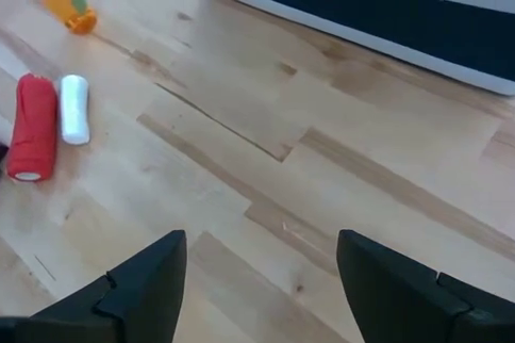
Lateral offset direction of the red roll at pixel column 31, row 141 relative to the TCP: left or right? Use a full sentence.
To bring the tool in line with the red roll at pixel column 31, row 141, nudge it left.
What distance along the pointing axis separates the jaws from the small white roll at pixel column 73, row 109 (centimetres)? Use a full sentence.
The approach depth from the fingertips to the small white roll at pixel column 73, row 109 is about 26.0 cm.
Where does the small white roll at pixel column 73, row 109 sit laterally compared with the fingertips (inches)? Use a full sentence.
With respect to the gripper tips, the lateral displacement of the small white roll at pixel column 73, row 109 is 7.0 in to the left.
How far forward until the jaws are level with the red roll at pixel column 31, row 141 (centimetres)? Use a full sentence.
The along-axis distance from the fingertips to the red roll at pixel column 31, row 141 works out to 23.6 cm.
